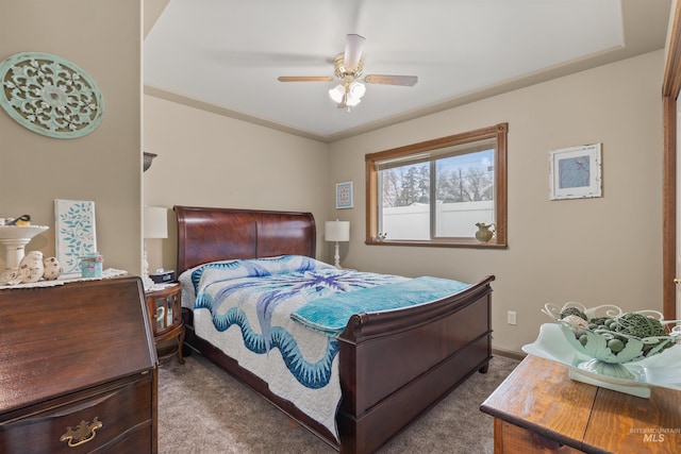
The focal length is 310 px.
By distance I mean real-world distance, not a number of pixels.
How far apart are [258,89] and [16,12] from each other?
1.95 meters

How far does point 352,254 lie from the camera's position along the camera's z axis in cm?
441

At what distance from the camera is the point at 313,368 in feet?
5.46

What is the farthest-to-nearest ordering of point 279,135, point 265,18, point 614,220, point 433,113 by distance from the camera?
1. point 279,135
2. point 433,113
3. point 614,220
4. point 265,18

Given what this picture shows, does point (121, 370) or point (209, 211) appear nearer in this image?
point (121, 370)

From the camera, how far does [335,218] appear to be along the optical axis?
465 cm

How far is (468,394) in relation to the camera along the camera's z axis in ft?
7.47

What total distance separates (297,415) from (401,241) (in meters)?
2.50

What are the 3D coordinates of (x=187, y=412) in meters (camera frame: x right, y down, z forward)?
(-1.01, 1.23, 2.07)

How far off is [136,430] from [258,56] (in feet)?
8.00

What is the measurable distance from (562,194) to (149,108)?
3.88m

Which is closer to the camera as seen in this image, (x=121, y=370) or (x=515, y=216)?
(x=121, y=370)

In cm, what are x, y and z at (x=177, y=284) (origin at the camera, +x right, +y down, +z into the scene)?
(-143, 50, 273)

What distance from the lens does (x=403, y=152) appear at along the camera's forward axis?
3814mm

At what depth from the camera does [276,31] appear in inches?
83.6

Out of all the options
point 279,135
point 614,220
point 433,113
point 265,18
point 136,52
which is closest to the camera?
point 136,52

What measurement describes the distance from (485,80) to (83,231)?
10.3 feet

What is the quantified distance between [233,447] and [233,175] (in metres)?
2.77

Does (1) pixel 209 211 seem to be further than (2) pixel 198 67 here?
Yes

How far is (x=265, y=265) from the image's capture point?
3.32 metres

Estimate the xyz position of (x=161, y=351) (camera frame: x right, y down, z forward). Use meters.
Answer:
(-1.70, 1.18, 2.96)

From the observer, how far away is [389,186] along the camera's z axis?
4172 mm

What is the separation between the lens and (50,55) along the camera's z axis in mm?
1226
